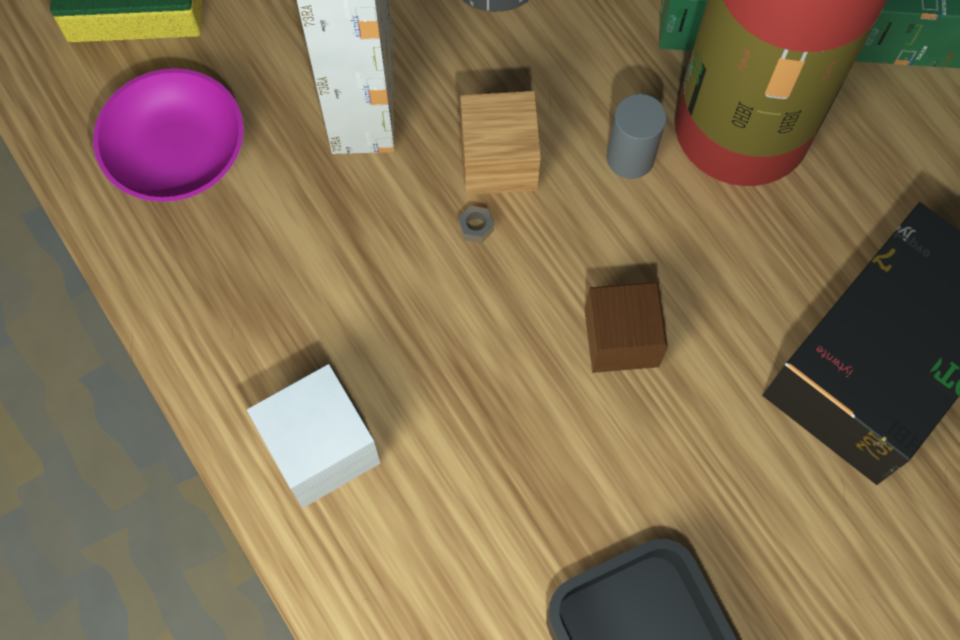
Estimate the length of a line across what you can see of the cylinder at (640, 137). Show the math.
Real size ≈ 2.8 cm
Edge pixels: (612, 130), (659, 142)
Size in the image = √((659 − 612)² + (142 − 130)²) = 49 px
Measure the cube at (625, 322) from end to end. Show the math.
Real size ≈ 5.0 cm
Edge pixels: (622, 285), (629, 369)
Size in the image = √((629 − 622)² + (369 − 285)²) = 84 px
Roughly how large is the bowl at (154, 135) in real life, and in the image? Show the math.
Real size ≈ 9.1 cm
Edge pixels: (93, 135), (242, 135)
Size in the image = 242 − 93 = 149 px
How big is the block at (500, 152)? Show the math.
Real size ≈ 6.0 cm
Edge pixels: (497, 93), (503, 191)
Size in the image = √((503 − 497)² + (191 − 93)²) = 98 px
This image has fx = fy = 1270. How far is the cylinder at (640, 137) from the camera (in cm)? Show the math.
Depth = focal length × real size ÷ size in the image = 1270 × 2.8 ÷ 49 = 72.6 cm
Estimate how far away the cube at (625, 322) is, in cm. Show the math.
Depth = focal length × real size ÷ size in the image = 1270 × 5.0 ÷ 84 = 75.6 cm
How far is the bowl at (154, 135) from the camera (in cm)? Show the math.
Depth = focal length × real size ÷ size in the image = 1270 × 9.1 ÷ 149 = 77.6 cm
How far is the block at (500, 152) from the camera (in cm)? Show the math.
Depth = focal length × real size ÷ size in the image = 1270 × 6.0 ÷ 98 = 77.8 cm
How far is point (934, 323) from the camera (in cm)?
70.0
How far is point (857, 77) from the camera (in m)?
0.822
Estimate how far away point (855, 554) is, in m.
0.717
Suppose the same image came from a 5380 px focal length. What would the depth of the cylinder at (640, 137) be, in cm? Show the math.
Depth = focal length × real size ÷ size in the image = 5380 × 2.8 ÷ 49 = 307.4 cm
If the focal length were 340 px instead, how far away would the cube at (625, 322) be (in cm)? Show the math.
Depth = focal length × real size ÷ size in the image = 340 × 5.0 ÷ 84 = 20.2 cm
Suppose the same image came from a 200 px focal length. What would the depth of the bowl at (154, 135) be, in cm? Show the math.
Depth = focal length × real size ÷ size in the image = 200 × 9.1 ÷ 149 = 12.2 cm
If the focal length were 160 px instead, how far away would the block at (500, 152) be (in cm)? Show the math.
Depth = focal length × real size ÷ size in the image = 160 × 6.0 ÷ 98 = 9.8 cm
